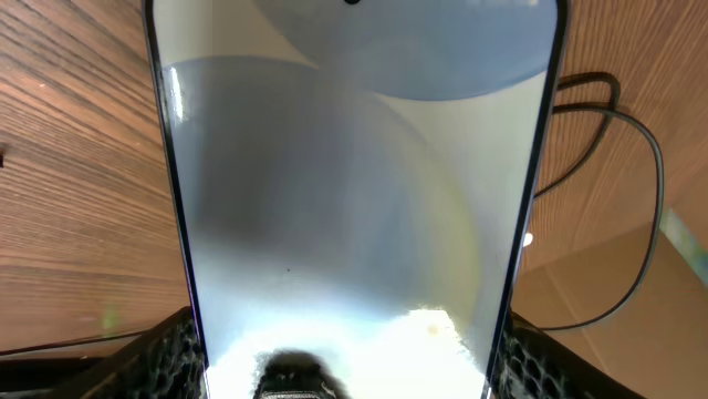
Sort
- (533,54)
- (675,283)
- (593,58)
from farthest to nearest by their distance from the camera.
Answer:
(675,283) > (593,58) > (533,54)

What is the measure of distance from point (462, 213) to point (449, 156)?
1.2cm

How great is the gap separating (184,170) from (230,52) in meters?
0.03

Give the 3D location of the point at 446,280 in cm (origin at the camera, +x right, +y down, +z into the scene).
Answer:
(2.0, 1.8, 8.0)

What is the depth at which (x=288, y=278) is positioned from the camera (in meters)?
0.08

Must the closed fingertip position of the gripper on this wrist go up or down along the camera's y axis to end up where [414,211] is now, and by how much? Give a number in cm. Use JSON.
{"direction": "up", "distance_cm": 3.1}

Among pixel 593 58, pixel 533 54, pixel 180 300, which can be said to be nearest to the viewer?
pixel 533 54

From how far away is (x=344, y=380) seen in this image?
9.2 cm

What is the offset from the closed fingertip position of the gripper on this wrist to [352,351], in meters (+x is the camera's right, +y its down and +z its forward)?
(0.000, 0.004, -0.007)

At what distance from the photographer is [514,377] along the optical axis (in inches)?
3.26

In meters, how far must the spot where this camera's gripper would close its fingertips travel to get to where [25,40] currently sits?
0.14

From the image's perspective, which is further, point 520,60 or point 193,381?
point 193,381

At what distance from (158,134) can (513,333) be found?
161 mm

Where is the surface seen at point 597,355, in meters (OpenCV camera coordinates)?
(0.441, 0.281, 0.645)

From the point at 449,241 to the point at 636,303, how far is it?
77.4 centimetres

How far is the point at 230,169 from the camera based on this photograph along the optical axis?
0.241 feet

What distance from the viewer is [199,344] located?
0.09 m

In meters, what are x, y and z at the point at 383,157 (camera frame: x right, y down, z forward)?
(0.006, -0.008, 0.071)

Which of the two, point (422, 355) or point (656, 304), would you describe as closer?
point (422, 355)

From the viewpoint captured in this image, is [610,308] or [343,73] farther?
[610,308]

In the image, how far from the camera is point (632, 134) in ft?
1.03

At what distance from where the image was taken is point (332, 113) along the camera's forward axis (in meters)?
0.07

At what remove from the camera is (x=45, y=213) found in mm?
183

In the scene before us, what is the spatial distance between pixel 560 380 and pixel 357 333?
4.3cm

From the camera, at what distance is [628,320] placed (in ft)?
2.11

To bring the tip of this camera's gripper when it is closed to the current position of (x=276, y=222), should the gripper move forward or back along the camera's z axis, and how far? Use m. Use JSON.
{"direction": "back", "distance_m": 0.018}

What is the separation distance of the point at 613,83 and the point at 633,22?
5.1 cm
